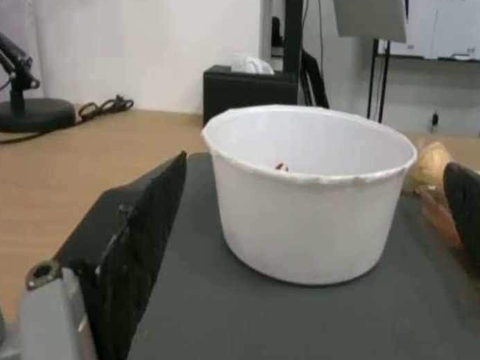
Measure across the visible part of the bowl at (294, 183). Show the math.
True span ≈ 22.0 cm
Edge pixels: (262, 274), (322, 108)
Apparent span = √((322 - 262)² + (274 - 108)²) = 177 px
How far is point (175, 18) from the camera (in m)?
0.796
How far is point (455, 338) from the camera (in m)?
0.280
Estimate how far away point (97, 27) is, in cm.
79.9
